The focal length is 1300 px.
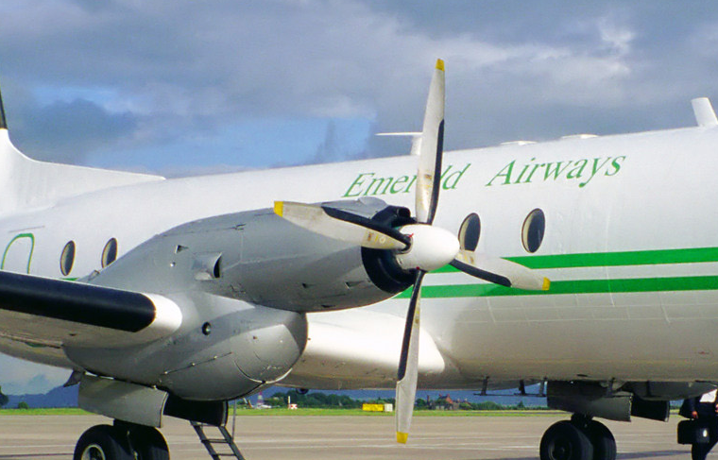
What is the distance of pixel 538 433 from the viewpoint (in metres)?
38.1

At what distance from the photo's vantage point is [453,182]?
15761mm

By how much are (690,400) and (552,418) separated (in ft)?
168

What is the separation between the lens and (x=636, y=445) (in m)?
29.5

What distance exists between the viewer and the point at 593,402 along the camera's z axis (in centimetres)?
1695

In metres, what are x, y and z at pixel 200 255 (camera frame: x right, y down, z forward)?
(-1.65, 0.27, 13.55)

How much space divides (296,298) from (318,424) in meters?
37.3

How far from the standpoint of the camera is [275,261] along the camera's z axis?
42.4 ft

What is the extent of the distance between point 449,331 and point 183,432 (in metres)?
24.9

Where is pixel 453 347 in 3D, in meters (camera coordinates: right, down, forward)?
(1.12, 1.38, 15.19)

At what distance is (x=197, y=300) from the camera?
43.8 feet

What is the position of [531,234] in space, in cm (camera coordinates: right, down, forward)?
(193, 6, 1454)

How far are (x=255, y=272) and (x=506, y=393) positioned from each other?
4845 mm

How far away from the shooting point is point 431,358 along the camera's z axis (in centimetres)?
1516

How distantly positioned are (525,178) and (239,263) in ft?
12.3

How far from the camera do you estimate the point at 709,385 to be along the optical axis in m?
16.0

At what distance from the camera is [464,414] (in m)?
71.2

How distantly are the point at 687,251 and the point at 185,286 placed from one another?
5172 millimetres
